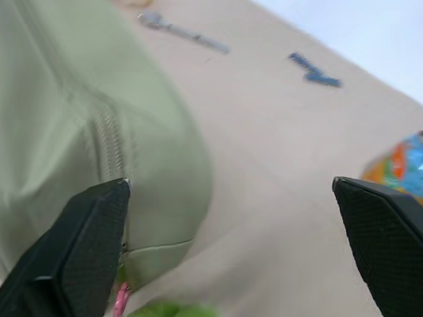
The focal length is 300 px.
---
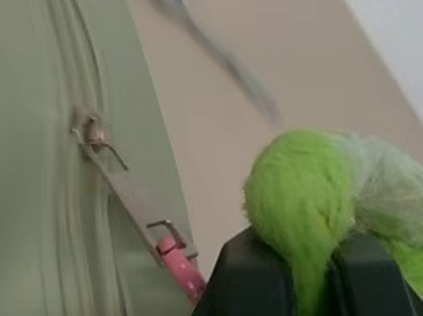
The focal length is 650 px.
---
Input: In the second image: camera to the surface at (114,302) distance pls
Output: 11.8 cm.
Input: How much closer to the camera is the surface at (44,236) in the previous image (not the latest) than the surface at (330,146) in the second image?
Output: 2.5 cm.
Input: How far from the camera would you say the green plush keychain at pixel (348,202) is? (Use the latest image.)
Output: 8.5 cm.
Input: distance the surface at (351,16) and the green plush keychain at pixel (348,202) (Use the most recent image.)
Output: 58.5 cm.
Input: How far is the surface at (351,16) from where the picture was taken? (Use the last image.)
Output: 63.8 cm.
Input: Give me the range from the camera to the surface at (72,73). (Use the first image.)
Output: 11.2 cm.
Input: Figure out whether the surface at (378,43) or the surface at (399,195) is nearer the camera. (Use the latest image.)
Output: The surface at (399,195).
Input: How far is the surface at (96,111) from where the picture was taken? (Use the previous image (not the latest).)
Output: 10.2 cm.
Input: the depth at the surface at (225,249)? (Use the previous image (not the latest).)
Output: 24.6 cm.
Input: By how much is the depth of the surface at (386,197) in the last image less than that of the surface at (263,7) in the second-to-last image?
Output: 51.1 cm.
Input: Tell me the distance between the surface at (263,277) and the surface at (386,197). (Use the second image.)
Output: 3.2 cm.
